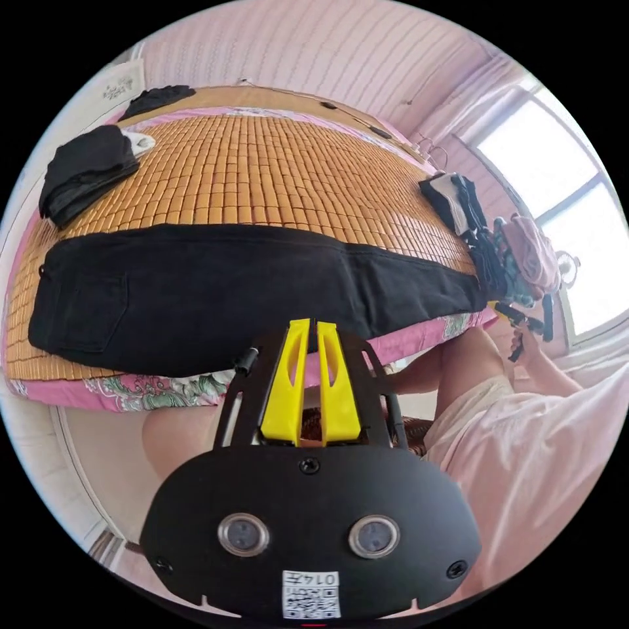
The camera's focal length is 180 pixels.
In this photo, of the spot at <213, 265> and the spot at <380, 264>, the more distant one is the spot at <380, 264>.
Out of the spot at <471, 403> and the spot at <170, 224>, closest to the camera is the spot at <170, 224>.
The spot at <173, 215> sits 235 mm from the camera.
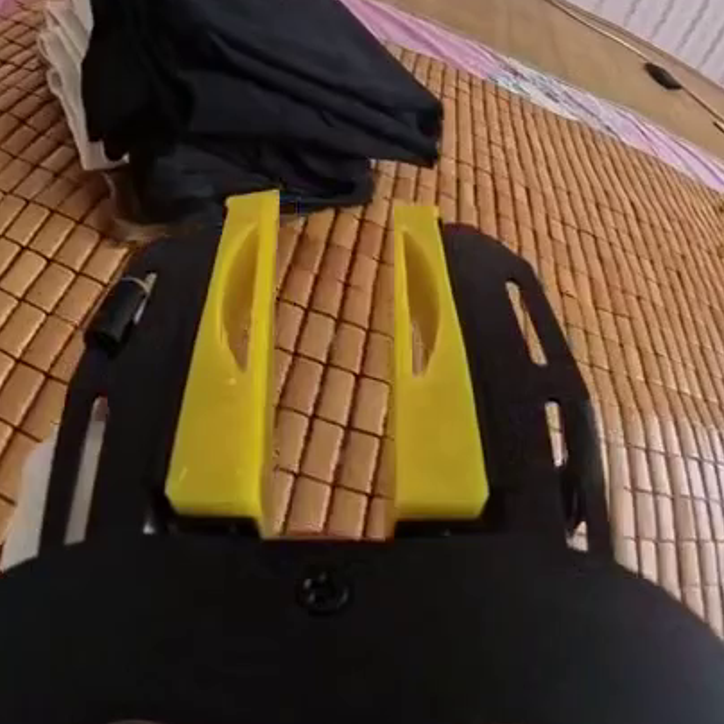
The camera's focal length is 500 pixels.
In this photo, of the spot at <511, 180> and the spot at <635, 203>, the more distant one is the spot at <635, 203>.
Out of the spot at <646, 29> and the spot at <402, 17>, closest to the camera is the spot at <402, 17>.
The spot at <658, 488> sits 438 mm from the camera.
